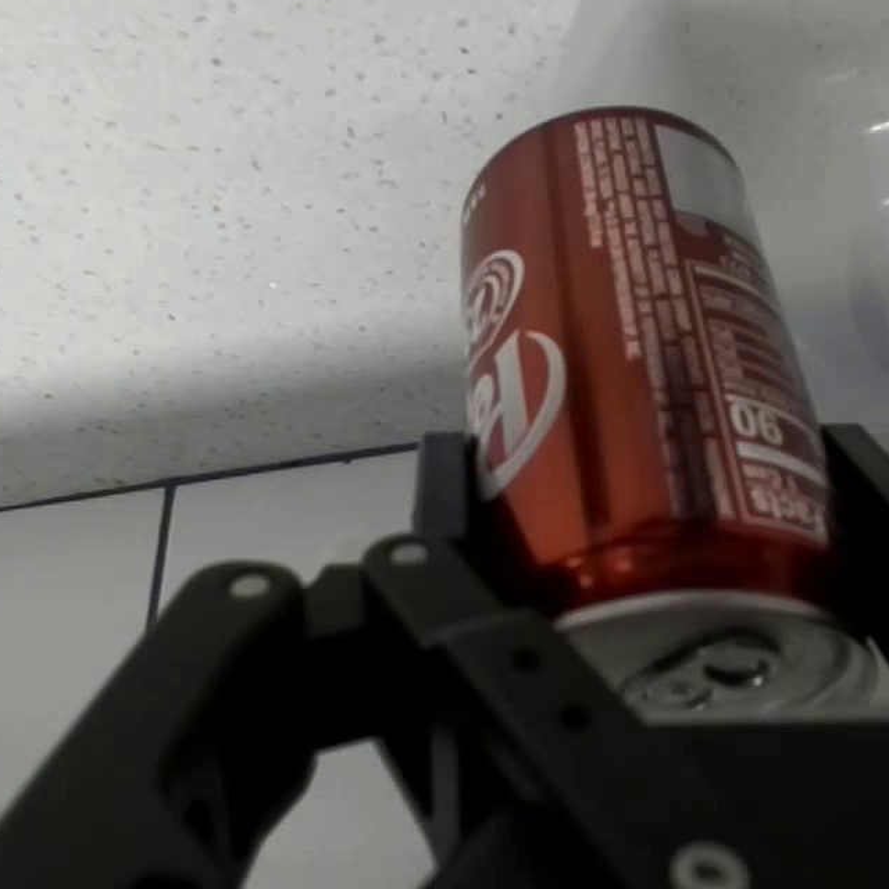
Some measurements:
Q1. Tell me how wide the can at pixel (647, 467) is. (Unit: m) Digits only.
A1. 0.051

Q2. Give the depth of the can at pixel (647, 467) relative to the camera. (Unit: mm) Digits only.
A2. 135

